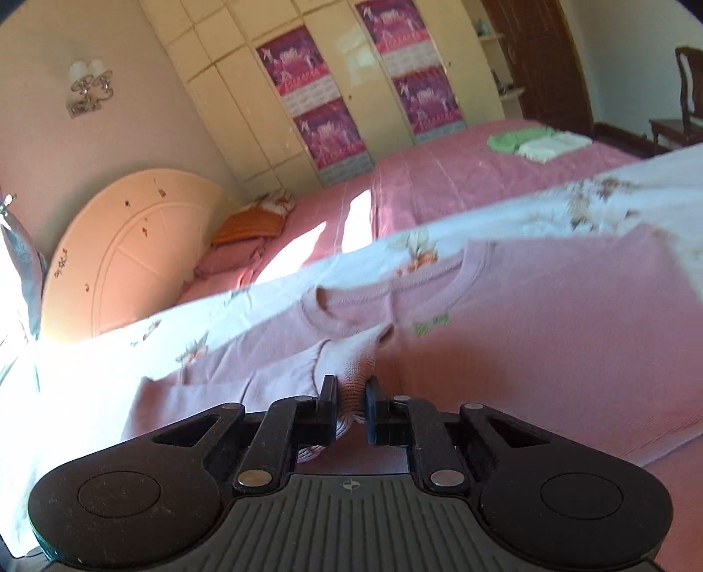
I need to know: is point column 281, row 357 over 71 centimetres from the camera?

no

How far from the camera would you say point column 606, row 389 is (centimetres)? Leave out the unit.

15

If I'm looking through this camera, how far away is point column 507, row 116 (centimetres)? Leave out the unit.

210

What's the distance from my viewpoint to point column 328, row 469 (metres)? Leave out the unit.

0.17

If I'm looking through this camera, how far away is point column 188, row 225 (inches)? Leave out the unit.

60

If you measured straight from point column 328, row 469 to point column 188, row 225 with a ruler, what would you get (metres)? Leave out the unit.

1.68

